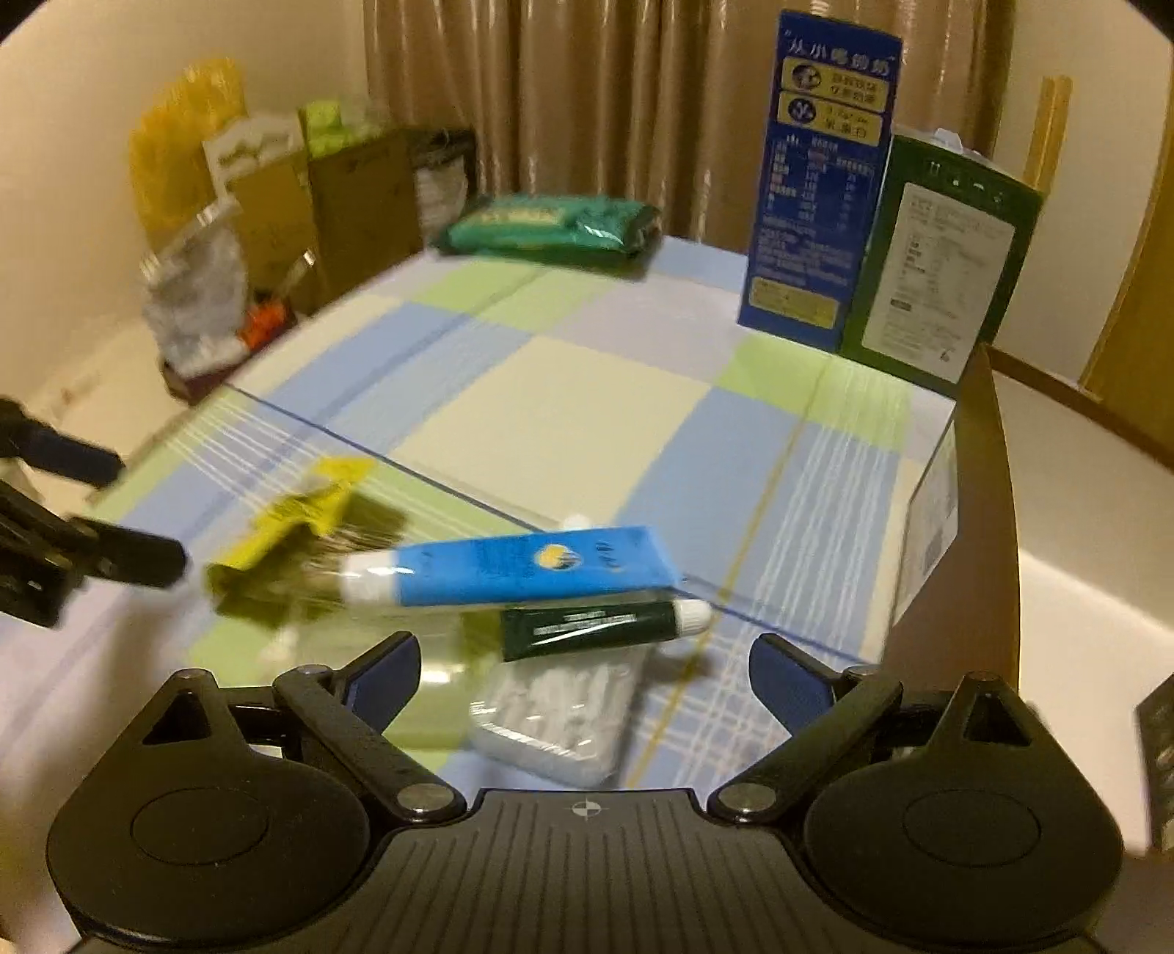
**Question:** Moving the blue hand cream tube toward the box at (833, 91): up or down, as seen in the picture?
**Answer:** up

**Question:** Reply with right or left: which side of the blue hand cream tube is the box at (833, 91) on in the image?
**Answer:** right

